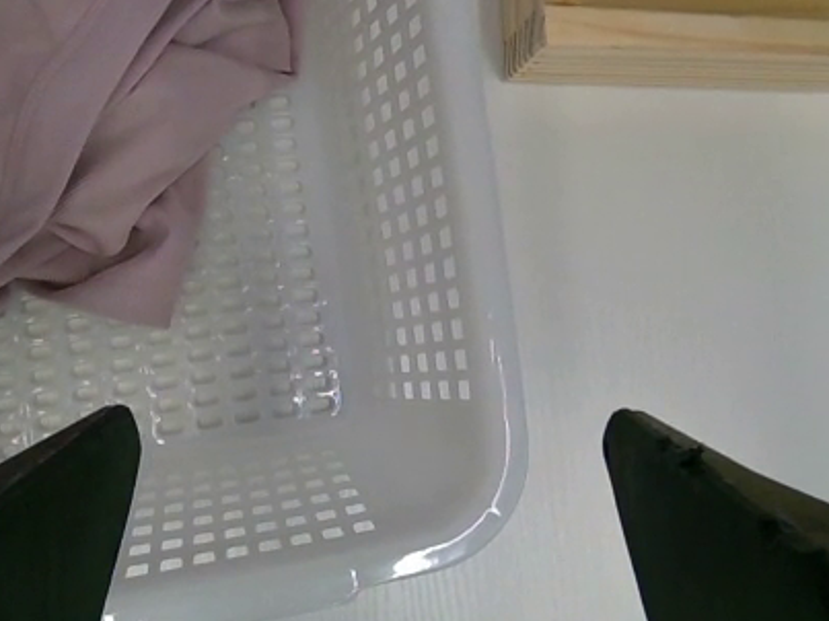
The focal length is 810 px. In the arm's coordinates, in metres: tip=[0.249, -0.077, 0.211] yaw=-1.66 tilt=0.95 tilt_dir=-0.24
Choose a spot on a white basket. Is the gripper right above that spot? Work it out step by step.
White basket: at (328, 399)
Spot straight below the gripper: (283, 400)
Gap right in the picture ≈ 0.019 m
Gap up in the picture ≈ 0.001 m
Picture right, in the arm's axes = (cos(yaw), sin(yaw)) = (cos(-1.66), sin(-1.66)) = (-0.089, -0.996)
Picture up, in the arm's axes = (-sin(yaw), cos(yaw)) = (0.996, -0.089)
Move = gap right × picture right + gap up × picture up = 0.019 × (-0.089, -0.996) + 0.001 × (0.996, -0.089) = (-0.001, -0.019) m
New position = tip + move = (0.249, -0.077) + (-0.001, -0.019) = (0.248, -0.096) m
Distance to move = √((-0.001)² + (-0.019)²) = 0.019 m
Lined up (within 0.02 m)? 0.019 < 0.02, so yes
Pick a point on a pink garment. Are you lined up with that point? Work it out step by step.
Pink garment: at (58, 7)
Spot straight below the gripper: (283, 400)
Gap right in the picture ≈ -0.087 m
Gap up in the picture ≈ 0.138 m
Picture right, in the arm's axes = (cos(yaw), sin(yaw)) = (cos(-1.66), sin(-1.66)) = (-0.089, -0.996)
Picture up, in the arm's axes = (-sin(yaw), cos(yaw)) = (0.996, -0.089)
Move = gap right × picture right + gap up × picture up = -0.087 × (-0.089, -0.996) + 0.138 × (0.996, -0.089) = (0.145, 0.074) m
New position = tip + move = (0.249, -0.077) + (0.145, 0.074) = (0.394, -0.003) m
Distance to move = √(0.145² + 0.074²) = 0.163 m
Lined up (within 0.02 m)? 0.163 ≥ 0.02, so no
